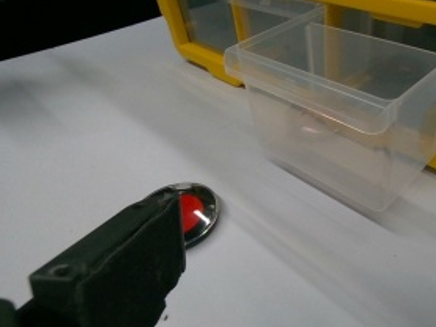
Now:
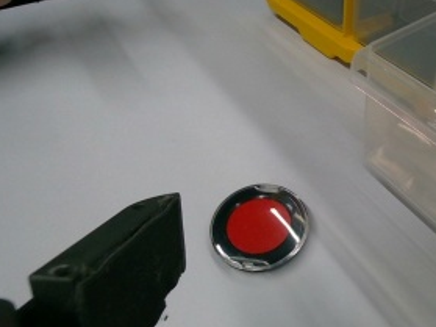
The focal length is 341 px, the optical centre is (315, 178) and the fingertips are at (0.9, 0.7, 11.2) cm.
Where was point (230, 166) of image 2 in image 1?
[147, 176]
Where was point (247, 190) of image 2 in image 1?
[164, 189]
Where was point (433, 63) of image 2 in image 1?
[305, 62]
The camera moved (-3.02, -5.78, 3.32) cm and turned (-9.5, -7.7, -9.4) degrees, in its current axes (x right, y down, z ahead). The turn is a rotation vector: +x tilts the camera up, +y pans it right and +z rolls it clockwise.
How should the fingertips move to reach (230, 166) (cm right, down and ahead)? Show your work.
Match in image 1: (147, 176)
Lens distortion: small
Corrected for the turn = (147, 176) rotated by (9.5, 7.7, 9.4) degrees = (205, 98)
Disparity in y = 98 − 166 = -68 px
Pixels from centre = 98 − 178 = -80 px
Depth = (focal length × move down − pixels from centre × move ahead) ÷ disparity = (341 × (-5.78) − (-80) × 3.32) ÷ (-68) = (-1970.98 − (-265.6)) ÷ (-68) = -1705.38 ÷ (-68) = 25.1 cm
Right of the camera = (x − centre x) × depth ÷ focal length = (230 − 315) × 25.1 ÷ 341 = -6.3 cm
Down from the camera = (y − centre y) × depth ÷ focal length = (166 − 178) × 25.1 ÷ 341 = -0.9 cm
Offset = (right, down, depth) − fingertips = (-6.3, -0.9, 25.1) − (0.9, 0.7, 11.2) = (-7.2, -1.6, 13.9) cm
Between the fingers? no
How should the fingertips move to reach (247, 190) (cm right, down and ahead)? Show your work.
Match in image 1: (164, 189)
Lens distortion: small
Corrected for the turn = (164, 189) rotated by (9.5, 7.7, 9.4) degrees = (219, 113)
Disparity in y = 113 − 190 = -77 px
Pixels from centre = 113 − 178 = -65 px
Depth = (focal length × move down − pixels from centre × move ahead) ÷ disparity = (341 × (-5.78) − (-65) × 3.32) ÷ (-77) = (-1970.98 − (-215.8)) ÷ (-77) = -1755.18 ÷ (-77) = 22.8 cm
Right of the camera = (x − centre x) × depth ÷ focal length = (247 − 315) × 22.8 ÷ 341 = -4.5 cm
Down from the camera = (y − centre y) × depth ÷ focal length = (190 − 178) × 22.8 ÷ 341 = 0.8 cm
Offset = (right, down, depth) − fingertips = (-4.5, 0.8, 22.8) − (0.9, 0.7, 11.2) = (-5.4, 0.1, 11.6) cm
Between the fingers? no
